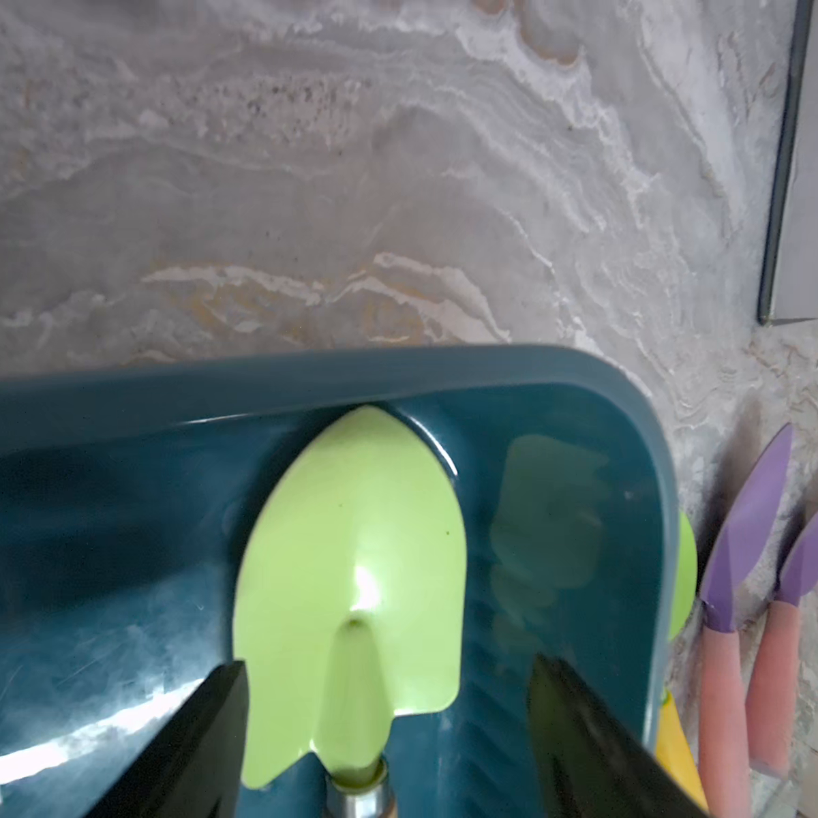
Operator: In the direction the fingers point, how far is the light green shovel ahead of the jaws, in centimetres?
Robot: Approx. 3.2 centimeters
Operator: Sideways distance, fingertips to the light green shovel, in centimetres?
Robot: Left by 1.2 centimeters
